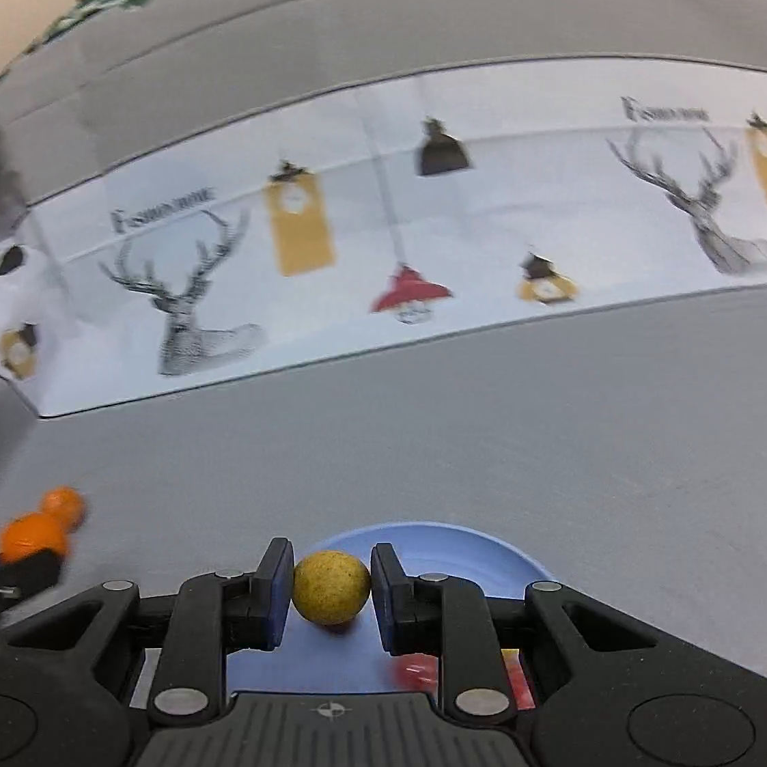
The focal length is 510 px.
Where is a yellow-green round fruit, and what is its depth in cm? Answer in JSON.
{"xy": [331, 584], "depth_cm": 12.5}
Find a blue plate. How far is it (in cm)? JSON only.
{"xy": [312, 662], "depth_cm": 26.4}
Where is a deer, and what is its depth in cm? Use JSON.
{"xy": [733, 255], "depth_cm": 40.9}
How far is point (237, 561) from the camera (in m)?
0.333
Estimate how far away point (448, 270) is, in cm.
48.9
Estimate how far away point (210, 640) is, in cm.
7.4
